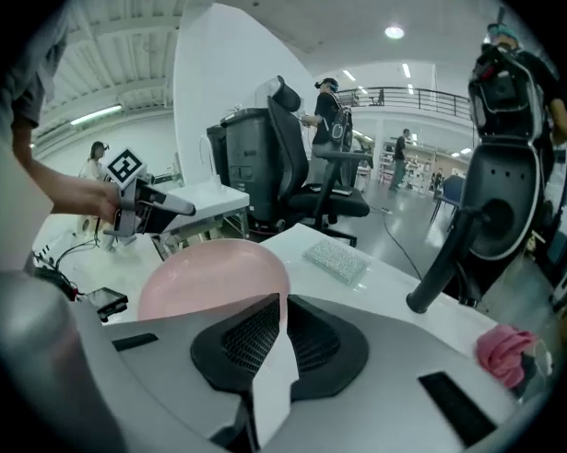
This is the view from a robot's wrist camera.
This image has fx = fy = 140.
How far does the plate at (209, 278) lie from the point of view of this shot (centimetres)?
24.3 centimetres
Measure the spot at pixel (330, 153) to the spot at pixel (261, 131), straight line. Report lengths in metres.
0.602 metres
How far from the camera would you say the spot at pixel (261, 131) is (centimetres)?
86.3 centimetres
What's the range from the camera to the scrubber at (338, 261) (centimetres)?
27.7 centimetres
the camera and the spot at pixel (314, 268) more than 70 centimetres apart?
no
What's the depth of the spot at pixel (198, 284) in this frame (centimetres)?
22.8 centimetres
